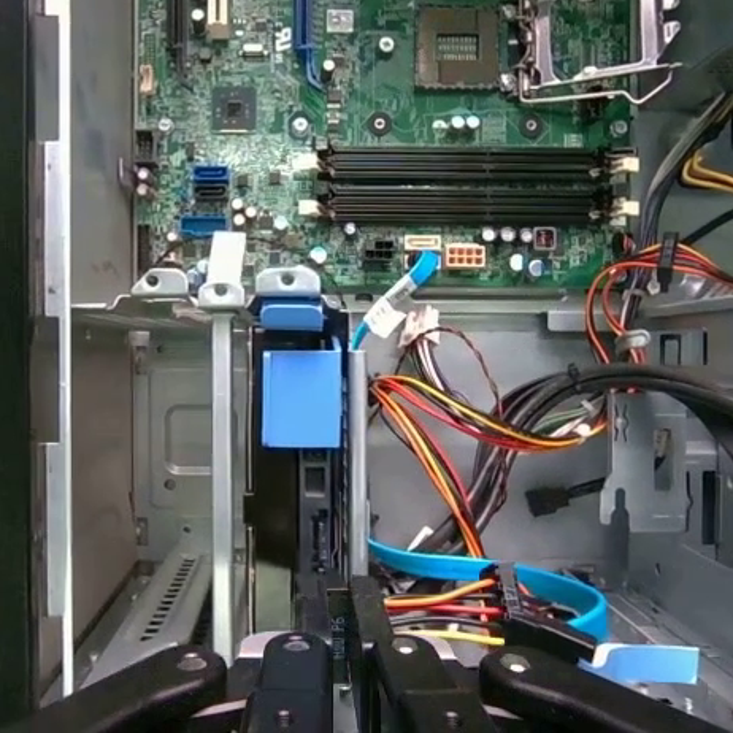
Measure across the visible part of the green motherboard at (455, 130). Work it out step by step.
Real size ≈ 24.1 cm
Endpoints: (137, 130), (629, 130)
Size in pixels = 629 − 137 = 492 px
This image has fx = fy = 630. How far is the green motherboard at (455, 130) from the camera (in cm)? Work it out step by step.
Distance = focal length × real size / size in pixels = 630 × 24.1 / 492 = 30.9 cm
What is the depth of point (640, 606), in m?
0.292
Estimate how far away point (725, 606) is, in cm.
24.6
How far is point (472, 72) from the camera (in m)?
0.309
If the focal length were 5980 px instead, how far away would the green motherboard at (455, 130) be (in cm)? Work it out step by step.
Distance = focal length × real size / size in pixels = 5980 × 24.1 / 492 = 292.9 cm
